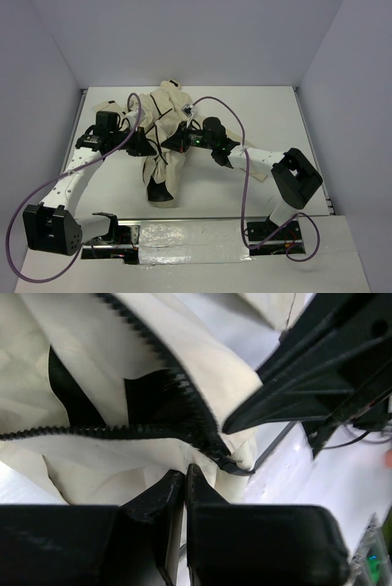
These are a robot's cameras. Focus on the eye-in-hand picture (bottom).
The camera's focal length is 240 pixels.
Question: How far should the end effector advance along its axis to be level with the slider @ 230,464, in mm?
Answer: Looks like 11 millimetres.

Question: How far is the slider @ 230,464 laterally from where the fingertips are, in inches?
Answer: From here, 1.1 inches right.

